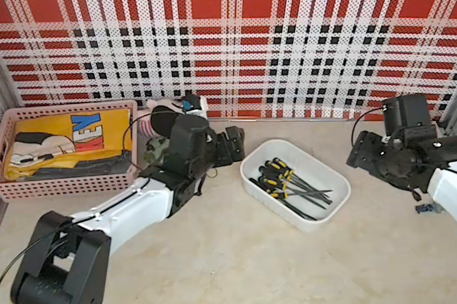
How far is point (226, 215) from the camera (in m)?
1.051
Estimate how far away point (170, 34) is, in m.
1.078
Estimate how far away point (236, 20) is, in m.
1.052
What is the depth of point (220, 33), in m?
1.080
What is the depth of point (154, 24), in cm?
105.5
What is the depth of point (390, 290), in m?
0.938
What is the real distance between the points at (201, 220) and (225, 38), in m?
0.441
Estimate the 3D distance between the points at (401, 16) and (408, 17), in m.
0.021
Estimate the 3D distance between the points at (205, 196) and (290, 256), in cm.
25.0
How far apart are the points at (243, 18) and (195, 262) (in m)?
0.567
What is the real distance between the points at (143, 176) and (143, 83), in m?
0.557
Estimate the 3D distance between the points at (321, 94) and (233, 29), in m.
0.331
